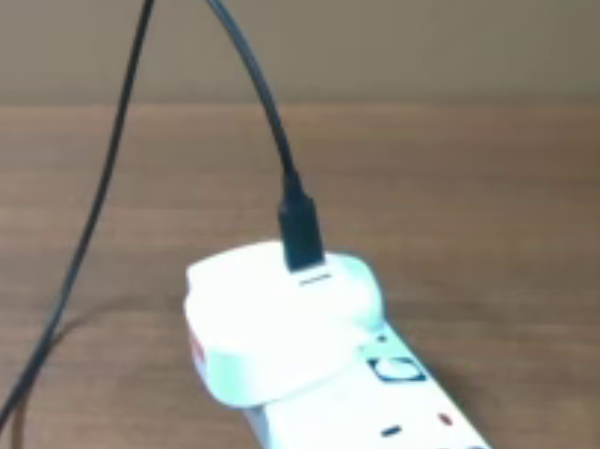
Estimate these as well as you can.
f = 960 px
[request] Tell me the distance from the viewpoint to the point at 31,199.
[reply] That's 55.4 cm.
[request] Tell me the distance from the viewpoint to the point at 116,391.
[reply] That's 40.5 cm.
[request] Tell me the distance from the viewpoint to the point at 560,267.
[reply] That's 45.1 cm.
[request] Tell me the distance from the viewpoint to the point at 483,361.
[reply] That's 39.8 cm.
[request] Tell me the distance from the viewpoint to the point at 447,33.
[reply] That's 61.3 cm.
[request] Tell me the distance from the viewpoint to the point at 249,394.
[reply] That's 34.5 cm.
